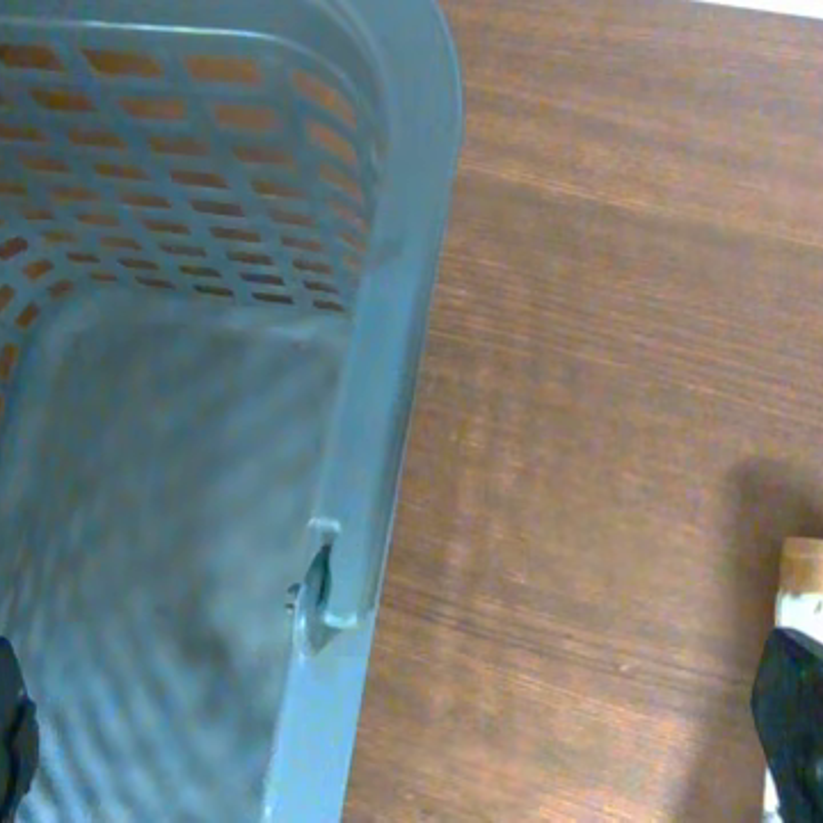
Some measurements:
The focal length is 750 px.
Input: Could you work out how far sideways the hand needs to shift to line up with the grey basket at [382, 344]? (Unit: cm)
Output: left: 0.2 cm
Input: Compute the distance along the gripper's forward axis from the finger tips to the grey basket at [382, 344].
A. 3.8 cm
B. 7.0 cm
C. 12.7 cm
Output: B.
